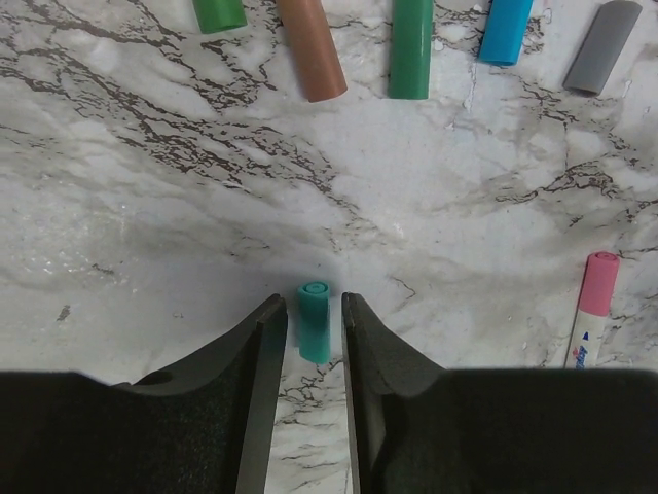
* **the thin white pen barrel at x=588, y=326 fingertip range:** 0.148 metres
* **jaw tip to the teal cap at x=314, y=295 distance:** 0.004 metres
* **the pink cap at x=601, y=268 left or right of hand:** right
